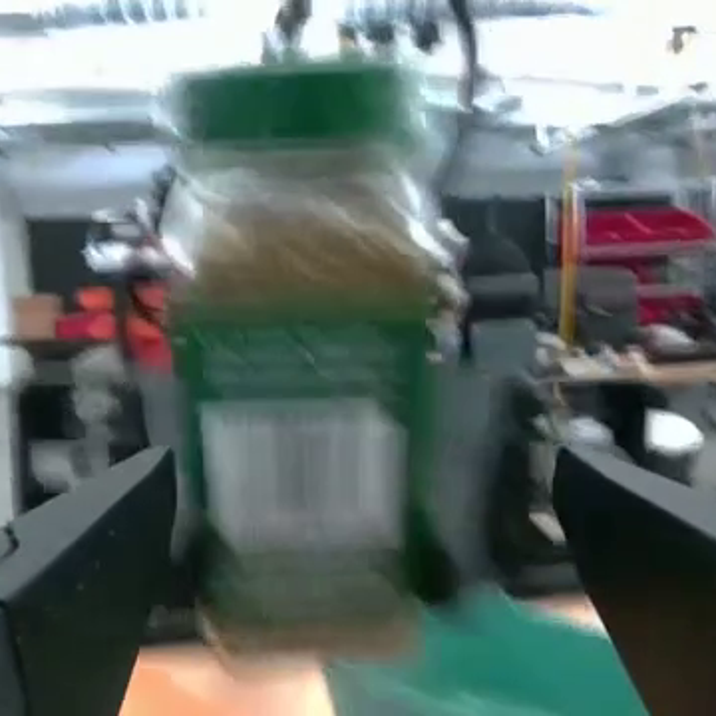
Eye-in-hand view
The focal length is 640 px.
Prompt: How far left or right of the fingertips is the jar at (299, 400)? Tell me briefly.
Response: 0.011 meters left to line up with the jar at (299, 400).

Prompt: How much distance separates the camera from the jar at (299, 400)? Tell me briefly.
Response: 0.110 meters from the camera.

